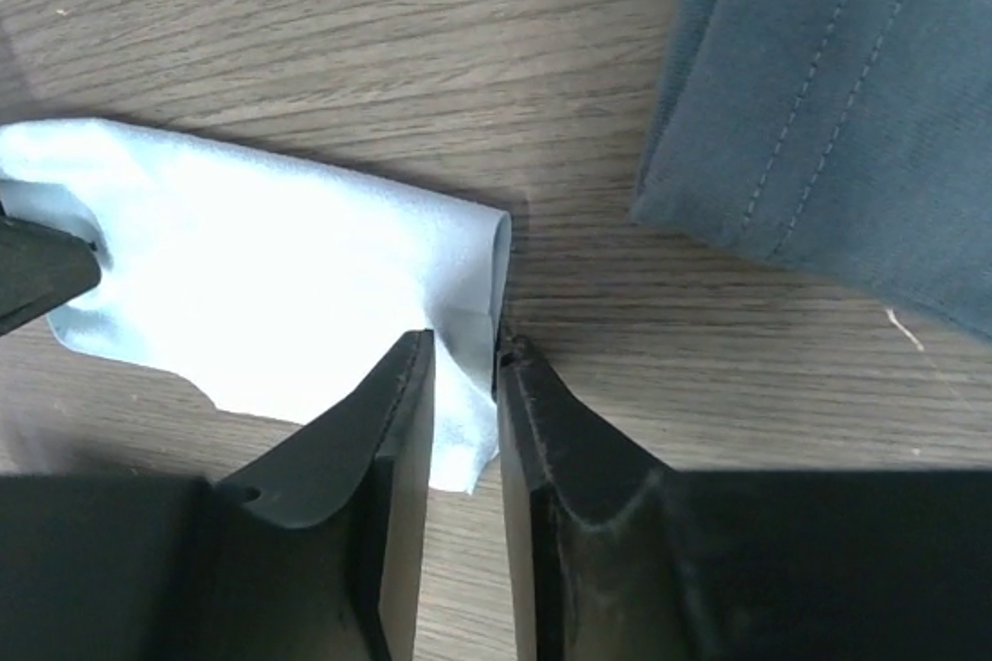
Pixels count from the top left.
> Checking alignment with the cloth at (281, 258): does the arm go left or right?
left
> What's the depth of the dark blue-grey garment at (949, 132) in this frame (m)?
0.096 metres
> How far into the scene is the cloth at (281, 258), counting from the camera (m)?
0.164 metres
